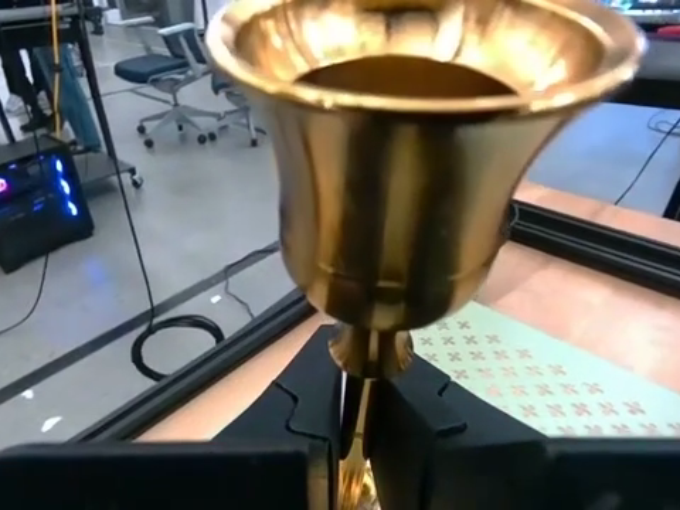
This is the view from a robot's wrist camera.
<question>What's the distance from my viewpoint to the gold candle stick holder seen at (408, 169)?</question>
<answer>Maybe 0.050 m.</answer>
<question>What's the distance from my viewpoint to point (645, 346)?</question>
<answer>Maybe 0.430 m.</answer>
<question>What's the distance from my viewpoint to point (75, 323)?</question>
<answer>Maybe 1.696 m.</answer>
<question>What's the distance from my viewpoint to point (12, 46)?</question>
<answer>Maybe 2.068 m.</answer>
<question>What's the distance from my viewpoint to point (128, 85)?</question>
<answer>Maybe 3.510 m.</answer>
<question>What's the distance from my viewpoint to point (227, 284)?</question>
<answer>Maybe 1.930 m.</answer>
